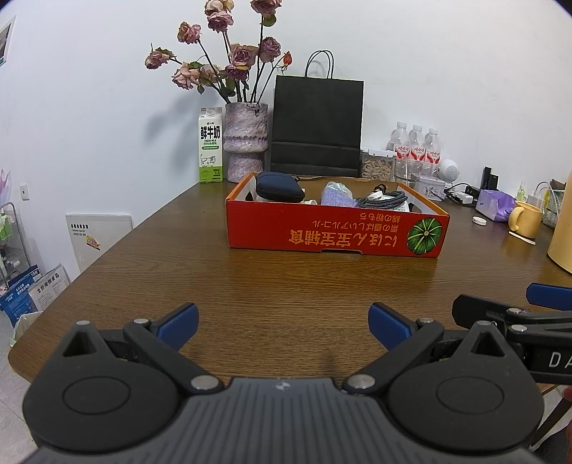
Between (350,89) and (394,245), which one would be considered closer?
(394,245)

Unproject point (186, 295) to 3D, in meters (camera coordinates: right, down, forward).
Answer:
(-0.110, 0.064, 0.282)

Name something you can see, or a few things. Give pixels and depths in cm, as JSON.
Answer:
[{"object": "red box", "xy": [333, 233], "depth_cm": 37.0}, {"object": "wooden table", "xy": [286, 285], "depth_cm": 31.0}]

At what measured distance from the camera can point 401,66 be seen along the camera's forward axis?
70.7 centimetres

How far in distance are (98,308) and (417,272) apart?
0.412m

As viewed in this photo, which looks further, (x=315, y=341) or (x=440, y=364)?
(x=315, y=341)

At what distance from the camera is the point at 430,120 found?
0.775 m

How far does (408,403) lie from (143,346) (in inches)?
3.09

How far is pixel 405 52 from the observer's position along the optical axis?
0.682m

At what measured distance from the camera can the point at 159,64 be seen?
578 millimetres

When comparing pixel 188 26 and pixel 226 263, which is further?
pixel 188 26

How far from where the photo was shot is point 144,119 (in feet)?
2.701

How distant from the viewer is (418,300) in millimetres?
283

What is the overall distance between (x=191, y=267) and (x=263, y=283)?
0.336 ft

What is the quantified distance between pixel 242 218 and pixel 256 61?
0.579 m

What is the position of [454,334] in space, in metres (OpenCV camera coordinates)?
(0.068, 0.038, 0.085)

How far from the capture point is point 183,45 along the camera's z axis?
0.710 metres

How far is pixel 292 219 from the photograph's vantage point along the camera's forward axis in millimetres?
362
